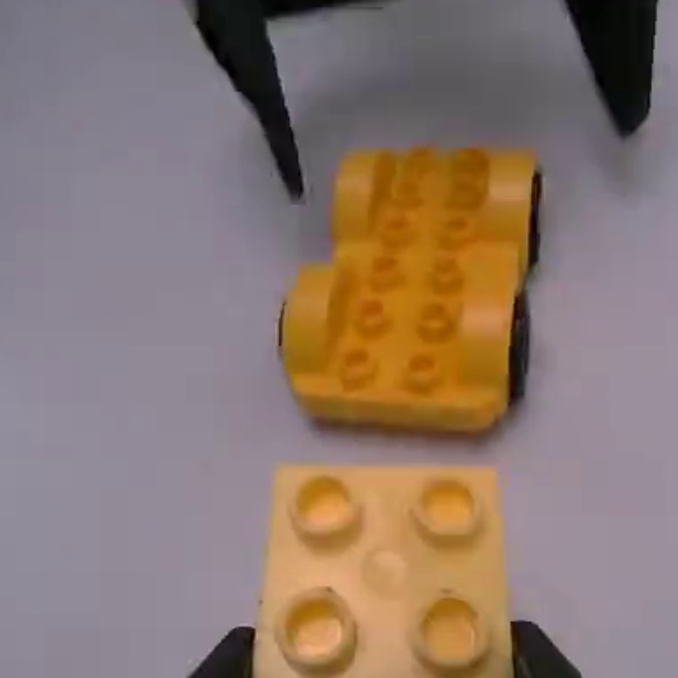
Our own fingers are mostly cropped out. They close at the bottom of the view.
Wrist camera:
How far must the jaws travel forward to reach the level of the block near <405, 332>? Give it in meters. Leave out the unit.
0.096

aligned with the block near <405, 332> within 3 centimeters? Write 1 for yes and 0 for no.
1

